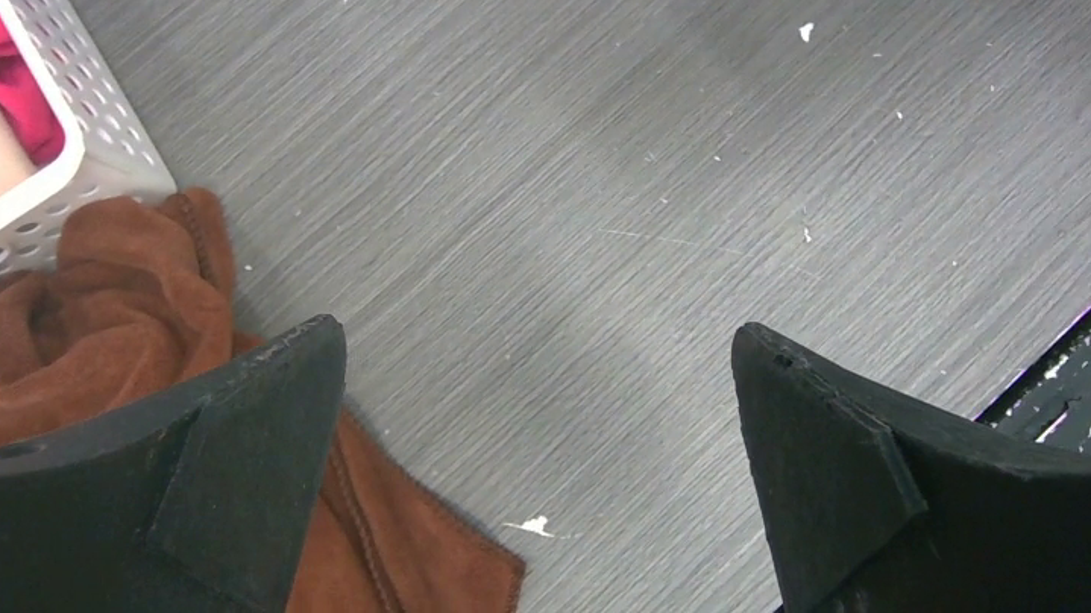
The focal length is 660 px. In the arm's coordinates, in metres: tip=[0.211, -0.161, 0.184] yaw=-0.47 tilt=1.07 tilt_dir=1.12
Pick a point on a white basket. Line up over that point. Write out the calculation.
White basket: at (0, 242)
Where the gripper would land: (556, 360)
Error right in the image ≈ -0.227 m
Error up in the image ≈ 0.046 m
Image right, in the arm's axes = (cos(yaw), sin(yaw)) = (cos(-0.47), sin(-0.47)) = (0.892, -0.453)
Image up, in the arm's axes = (-sin(yaw), cos(yaw)) = (0.453, 0.892)
Move = error right × image right + error up × image up = -0.227 × (0.892, -0.453) + 0.046 × (0.453, 0.892) = (-0.182, 0.144) m
New position = tip + move = (0.211, -0.161) + (-0.182, 0.144) = (0.029, -0.017) m
Length of the move = √((-0.182)² + 0.144²) = 0.232 m
Already lined up (within 0.02 m)? 0.232 ≥ 0.02, so no
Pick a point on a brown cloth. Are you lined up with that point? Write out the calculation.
Brown cloth: at (67, 313)
Where the gripper would land: (556, 360)
Error right in the image ≈ -0.219 m
Error up in the image ≈ 0.020 m
Image right, in the arm's axes = (cos(yaw), sin(yaw)) = (cos(-0.47), sin(-0.47)) = (0.892, -0.453)
Image up, in the arm's axes = (-sin(yaw), cos(yaw)) = (0.453, 0.892)
Move = error right × image right + error up × image up = -0.219 × (0.892, -0.453) + 0.020 × (0.453, 0.892) = (-0.186, 0.117) m
New position = tip + move = (0.211, -0.161) + (-0.186, 0.117) = (0.025, -0.044) m
Length of the move = √((-0.186)² + 0.117²) = 0.220 m
Lined up (within 0.02 m)? 0.220 ≥ 0.02, so no
